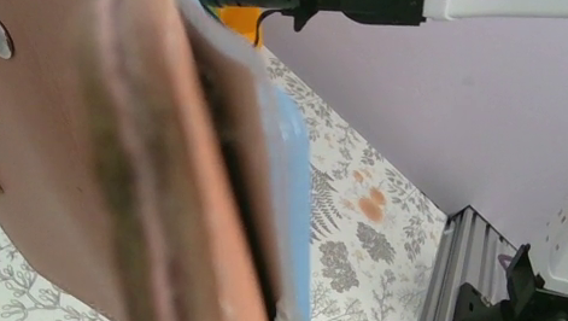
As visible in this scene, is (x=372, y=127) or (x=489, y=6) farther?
(x=372, y=127)

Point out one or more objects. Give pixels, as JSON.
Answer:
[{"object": "card holder", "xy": [82, 132]}]

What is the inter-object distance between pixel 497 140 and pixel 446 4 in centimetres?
50.4

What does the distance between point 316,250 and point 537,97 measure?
441 mm

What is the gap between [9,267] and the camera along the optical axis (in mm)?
348

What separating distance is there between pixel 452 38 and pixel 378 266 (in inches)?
14.95

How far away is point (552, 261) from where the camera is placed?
0.501 meters

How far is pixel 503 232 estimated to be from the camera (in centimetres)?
87.1

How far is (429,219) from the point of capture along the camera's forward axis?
767 millimetres

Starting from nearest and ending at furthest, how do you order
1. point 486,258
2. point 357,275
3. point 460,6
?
1. point 460,6
2. point 357,275
3. point 486,258

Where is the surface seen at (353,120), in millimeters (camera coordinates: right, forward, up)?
(113, 861, 65)

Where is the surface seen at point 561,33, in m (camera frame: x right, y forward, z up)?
(0.382, 0.736, 0.174)

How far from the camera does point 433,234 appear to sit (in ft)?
2.440

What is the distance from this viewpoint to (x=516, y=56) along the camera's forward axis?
0.767m

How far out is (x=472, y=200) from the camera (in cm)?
87.1

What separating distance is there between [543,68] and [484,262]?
0.959 ft

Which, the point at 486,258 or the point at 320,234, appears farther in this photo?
the point at 486,258

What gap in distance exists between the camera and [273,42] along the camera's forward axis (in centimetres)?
89.4
